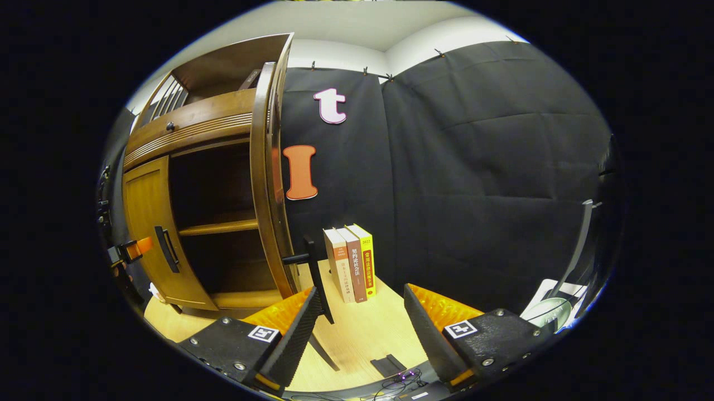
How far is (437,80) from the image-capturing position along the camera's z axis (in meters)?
0.729

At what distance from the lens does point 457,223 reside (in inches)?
30.01

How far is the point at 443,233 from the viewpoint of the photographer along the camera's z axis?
839 mm

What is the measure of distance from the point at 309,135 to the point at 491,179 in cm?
97.4

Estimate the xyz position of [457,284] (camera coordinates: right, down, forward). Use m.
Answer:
(0.505, 0.465, 0.732)

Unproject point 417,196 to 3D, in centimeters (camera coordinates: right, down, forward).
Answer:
(34.2, -5.4, 100.9)

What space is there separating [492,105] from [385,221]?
1004mm

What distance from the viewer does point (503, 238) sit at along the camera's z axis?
21.00 inches

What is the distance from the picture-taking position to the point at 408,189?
1.074 metres

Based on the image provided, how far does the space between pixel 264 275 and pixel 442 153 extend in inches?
40.98

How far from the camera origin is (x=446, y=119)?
29.58 inches

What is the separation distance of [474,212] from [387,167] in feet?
2.166

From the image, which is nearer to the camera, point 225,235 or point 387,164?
point 225,235

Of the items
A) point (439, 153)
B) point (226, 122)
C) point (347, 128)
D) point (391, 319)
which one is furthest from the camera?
point (347, 128)

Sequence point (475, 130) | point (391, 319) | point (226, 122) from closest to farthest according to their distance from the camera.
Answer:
point (226, 122) < point (391, 319) < point (475, 130)

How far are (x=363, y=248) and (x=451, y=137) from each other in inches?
28.50

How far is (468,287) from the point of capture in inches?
26.29

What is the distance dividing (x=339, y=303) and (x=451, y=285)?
0.597 metres

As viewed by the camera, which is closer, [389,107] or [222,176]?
[222,176]

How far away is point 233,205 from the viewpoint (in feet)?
2.177

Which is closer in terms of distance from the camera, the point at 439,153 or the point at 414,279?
the point at 439,153

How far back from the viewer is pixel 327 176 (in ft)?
3.345

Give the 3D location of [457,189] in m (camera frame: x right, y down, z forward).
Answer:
(0.465, -0.085, 0.753)
